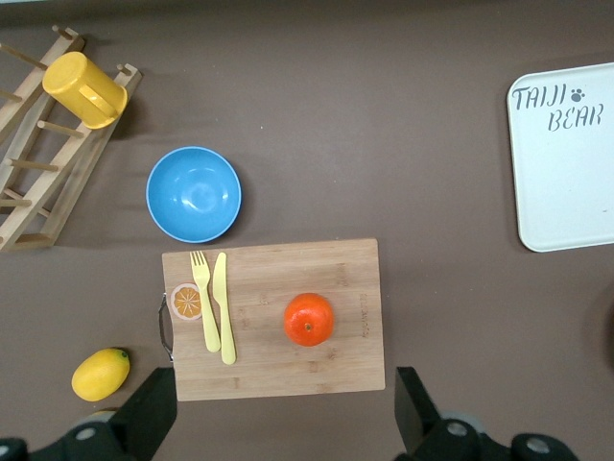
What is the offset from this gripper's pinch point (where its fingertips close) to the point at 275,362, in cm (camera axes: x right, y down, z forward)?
(-4.3, 13.6, 41.2)

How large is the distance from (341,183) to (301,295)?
0.178 meters

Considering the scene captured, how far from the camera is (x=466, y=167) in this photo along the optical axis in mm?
565

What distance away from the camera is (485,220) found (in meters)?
0.570

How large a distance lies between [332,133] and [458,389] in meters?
0.449

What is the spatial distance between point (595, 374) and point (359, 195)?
0.468m

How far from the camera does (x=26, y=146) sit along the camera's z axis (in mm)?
546

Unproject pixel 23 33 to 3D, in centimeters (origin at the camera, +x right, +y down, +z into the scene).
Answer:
(-43.4, -30.5, 56.0)

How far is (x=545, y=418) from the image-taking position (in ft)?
1.932

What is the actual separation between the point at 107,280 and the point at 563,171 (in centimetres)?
72.7

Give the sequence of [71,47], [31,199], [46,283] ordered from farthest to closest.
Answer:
[46,283] > [71,47] > [31,199]

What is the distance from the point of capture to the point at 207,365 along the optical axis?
578 millimetres

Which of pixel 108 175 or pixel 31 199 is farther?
pixel 108 175

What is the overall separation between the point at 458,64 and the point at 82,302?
690mm

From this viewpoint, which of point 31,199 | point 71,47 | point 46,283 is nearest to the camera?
point 31,199

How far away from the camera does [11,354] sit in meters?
0.597

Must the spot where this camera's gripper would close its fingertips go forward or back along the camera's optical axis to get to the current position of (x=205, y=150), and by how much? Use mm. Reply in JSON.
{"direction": "forward", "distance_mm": 352}

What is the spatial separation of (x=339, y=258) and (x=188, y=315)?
247mm

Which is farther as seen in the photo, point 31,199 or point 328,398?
point 328,398

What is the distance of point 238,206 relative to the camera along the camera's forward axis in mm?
522

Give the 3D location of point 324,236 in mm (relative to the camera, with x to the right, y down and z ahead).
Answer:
(23, 3, 576)

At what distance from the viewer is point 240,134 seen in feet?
1.861

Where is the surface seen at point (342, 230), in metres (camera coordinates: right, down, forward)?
(0.051, -0.007, 0.575)

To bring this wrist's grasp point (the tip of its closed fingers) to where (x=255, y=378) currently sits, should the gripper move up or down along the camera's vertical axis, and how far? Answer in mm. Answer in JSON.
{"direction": "down", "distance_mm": 162}

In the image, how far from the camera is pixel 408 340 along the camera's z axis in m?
0.584

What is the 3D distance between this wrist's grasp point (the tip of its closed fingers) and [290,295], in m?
0.406
